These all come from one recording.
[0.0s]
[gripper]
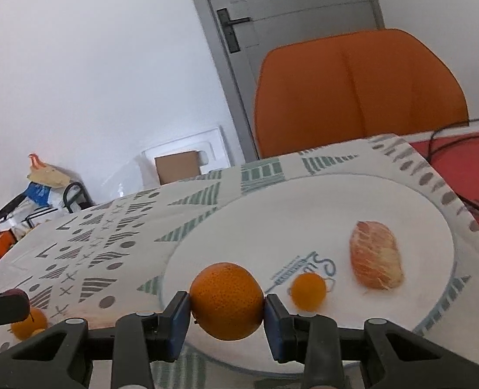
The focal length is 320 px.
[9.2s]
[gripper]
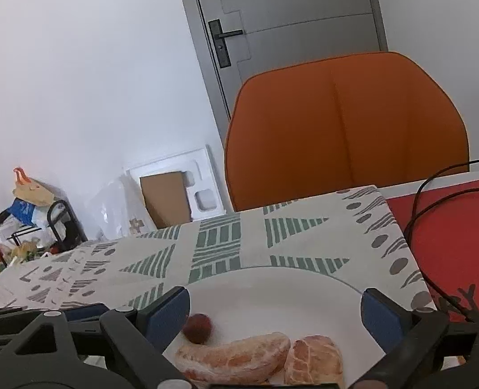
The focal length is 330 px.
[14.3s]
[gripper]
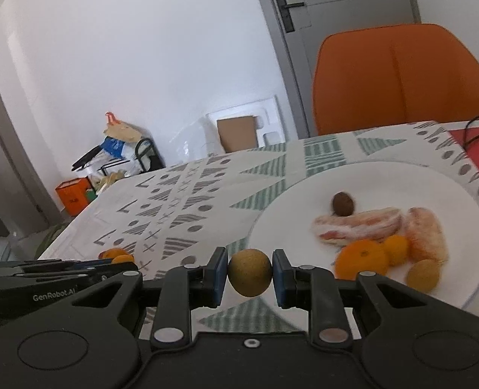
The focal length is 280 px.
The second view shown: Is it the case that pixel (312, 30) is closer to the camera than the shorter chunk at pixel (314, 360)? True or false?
False
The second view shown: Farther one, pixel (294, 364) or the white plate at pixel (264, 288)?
The white plate at pixel (264, 288)
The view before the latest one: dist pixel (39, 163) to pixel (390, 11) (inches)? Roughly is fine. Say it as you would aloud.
Seventy-nine inches
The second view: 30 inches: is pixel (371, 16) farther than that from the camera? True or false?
True
